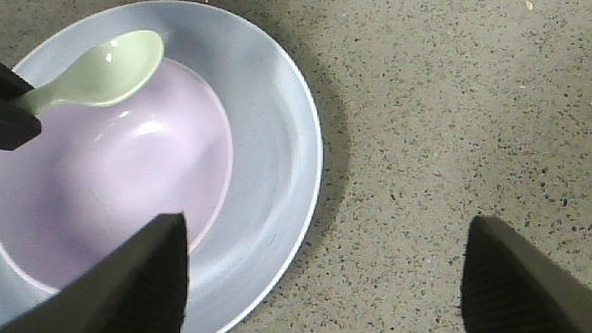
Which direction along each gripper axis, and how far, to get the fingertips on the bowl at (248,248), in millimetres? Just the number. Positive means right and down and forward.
(-45, 119, 180)
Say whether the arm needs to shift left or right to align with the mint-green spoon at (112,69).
left
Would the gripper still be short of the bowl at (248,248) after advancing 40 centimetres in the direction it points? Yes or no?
no
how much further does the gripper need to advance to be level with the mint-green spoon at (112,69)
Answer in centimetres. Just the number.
16.9
